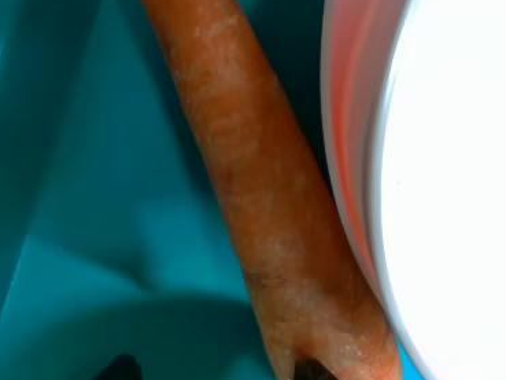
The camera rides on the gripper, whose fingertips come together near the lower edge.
Query: Would the hand remain short of the large teal plastic tray located at [78, 270] following a 5 cm forward move along its axis?
Result: No.
Query: Looking at the gripper, is the small orange carrot located at [322, 321] off to its left or its right?
Result: right
Query: side-to-side offset of the large teal plastic tray located at [78, 270] from fingertips
[cm] Digits only. Use signs: + is right.
Result: -3.4
